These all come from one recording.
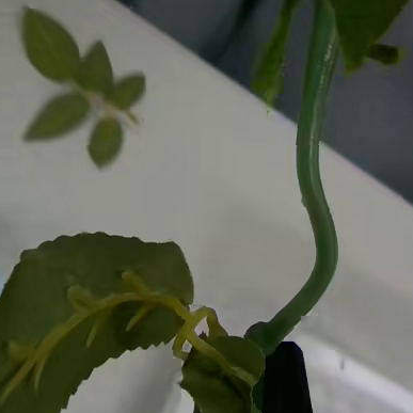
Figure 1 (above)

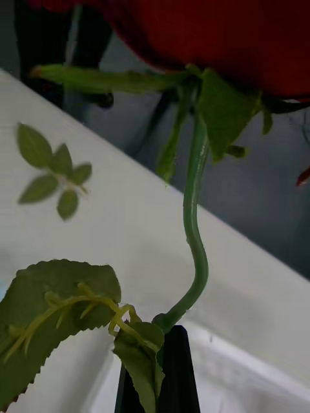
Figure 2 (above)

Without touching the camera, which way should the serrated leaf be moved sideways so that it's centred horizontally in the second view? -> Right
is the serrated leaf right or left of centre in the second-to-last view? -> Left
